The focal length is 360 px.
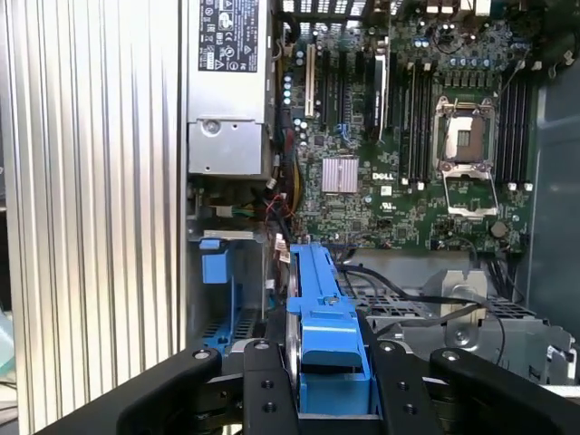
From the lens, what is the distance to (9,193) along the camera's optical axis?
0.49 metres

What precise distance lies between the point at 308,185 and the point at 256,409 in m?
0.39

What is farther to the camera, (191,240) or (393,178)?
(393,178)

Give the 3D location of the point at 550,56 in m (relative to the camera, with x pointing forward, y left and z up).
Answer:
(0.426, -0.313, 0.199)

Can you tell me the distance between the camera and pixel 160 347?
50.3 centimetres

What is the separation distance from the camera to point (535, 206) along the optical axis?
452mm

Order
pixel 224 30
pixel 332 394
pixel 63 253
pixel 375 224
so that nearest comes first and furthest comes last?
pixel 332 394 < pixel 224 30 < pixel 375 224 < pixel 63 253

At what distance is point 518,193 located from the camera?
0.46m

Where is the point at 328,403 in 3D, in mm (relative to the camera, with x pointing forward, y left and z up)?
(104, -11, -53)

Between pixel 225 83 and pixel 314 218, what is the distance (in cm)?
21.1

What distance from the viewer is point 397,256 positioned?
1.559 feet

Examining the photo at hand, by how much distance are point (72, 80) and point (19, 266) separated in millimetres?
267

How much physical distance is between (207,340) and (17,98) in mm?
408

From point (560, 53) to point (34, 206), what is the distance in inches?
27.25

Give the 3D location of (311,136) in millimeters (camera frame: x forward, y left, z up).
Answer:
(451, -26, 108)

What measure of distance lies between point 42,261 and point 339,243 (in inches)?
16.17

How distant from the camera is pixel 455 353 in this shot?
0.11m

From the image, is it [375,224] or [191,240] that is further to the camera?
[375,224]

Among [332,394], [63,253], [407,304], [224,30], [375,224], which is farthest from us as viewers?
[63,253]

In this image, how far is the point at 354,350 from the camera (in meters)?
0.10

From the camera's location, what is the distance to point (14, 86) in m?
0.47

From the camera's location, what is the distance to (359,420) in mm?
85
